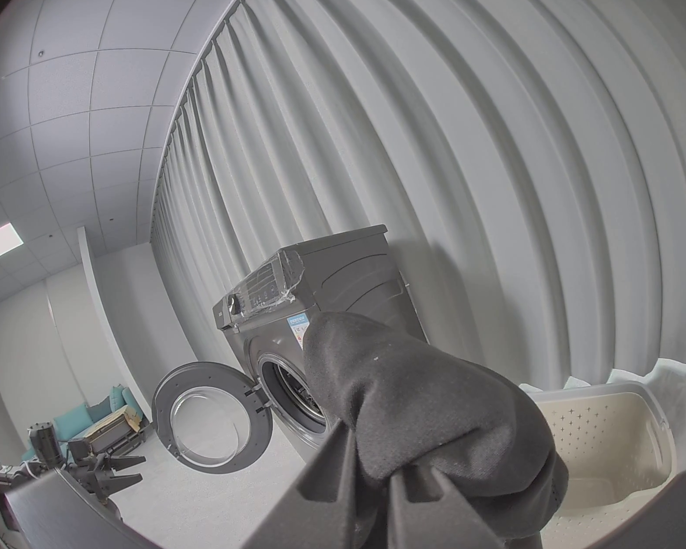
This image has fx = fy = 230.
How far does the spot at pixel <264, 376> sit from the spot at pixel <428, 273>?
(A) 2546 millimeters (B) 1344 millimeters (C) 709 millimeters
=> (C)
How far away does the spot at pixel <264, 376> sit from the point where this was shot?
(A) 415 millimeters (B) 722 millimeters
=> (B)
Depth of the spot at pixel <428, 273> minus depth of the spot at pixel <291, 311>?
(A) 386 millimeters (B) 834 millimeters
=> (A)
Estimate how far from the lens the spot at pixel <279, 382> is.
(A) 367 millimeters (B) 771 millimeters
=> (B)
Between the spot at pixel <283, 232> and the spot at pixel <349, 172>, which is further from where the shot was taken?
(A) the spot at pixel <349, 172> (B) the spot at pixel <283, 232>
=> (B)
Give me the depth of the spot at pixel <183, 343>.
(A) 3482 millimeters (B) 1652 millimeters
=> (A)
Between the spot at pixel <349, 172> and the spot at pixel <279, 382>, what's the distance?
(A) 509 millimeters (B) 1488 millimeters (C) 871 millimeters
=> (C)
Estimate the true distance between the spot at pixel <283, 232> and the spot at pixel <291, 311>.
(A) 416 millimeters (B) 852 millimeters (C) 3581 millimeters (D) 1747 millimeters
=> (B)
